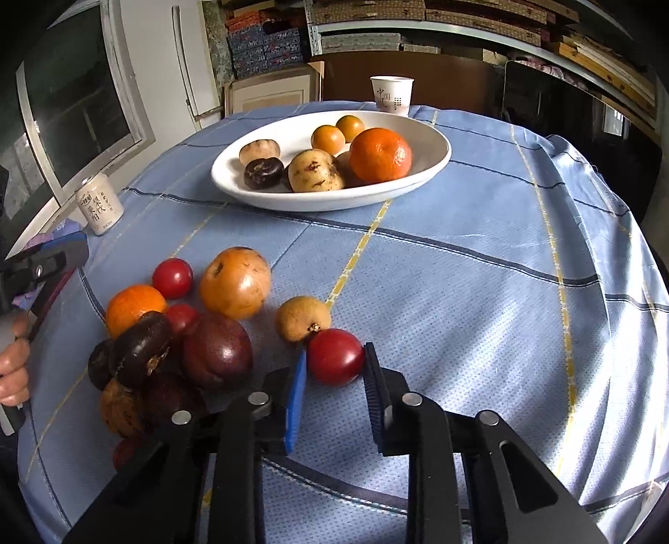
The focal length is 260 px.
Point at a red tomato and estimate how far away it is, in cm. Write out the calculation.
Location: (335, 355)
Opposite edges: (335, 328), (335, 385)
Apparent size = 385 − 328 = 57 px
Real size ≈ 2.6 cm
Distance = focal length × real size ÷ apparent size = 260 × 2.6 ÷ 57 = 11.9 cm
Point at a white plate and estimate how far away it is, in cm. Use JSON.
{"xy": [430, 148], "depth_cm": 24.0}
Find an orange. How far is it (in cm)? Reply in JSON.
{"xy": [379, 153], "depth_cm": 15.9}
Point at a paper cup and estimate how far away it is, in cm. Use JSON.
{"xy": [391, 89], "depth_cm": 31.9}
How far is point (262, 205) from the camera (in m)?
0.190
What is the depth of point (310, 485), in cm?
9.1
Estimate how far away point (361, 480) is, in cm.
9.1
